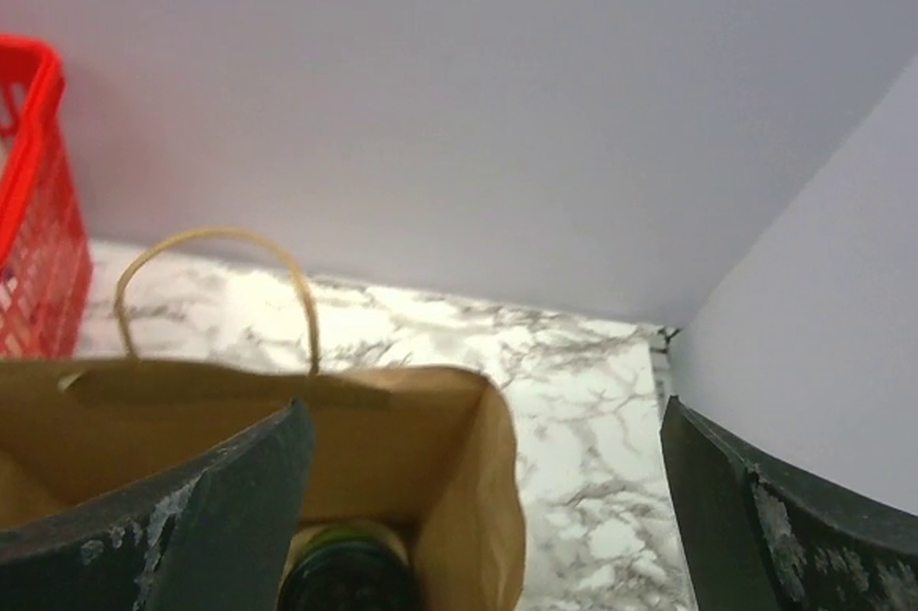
The brown paper bag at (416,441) lies to the gripper's left.
The remaining forward travel before the fingers are even with the brown paper bag is 126 millimeters.
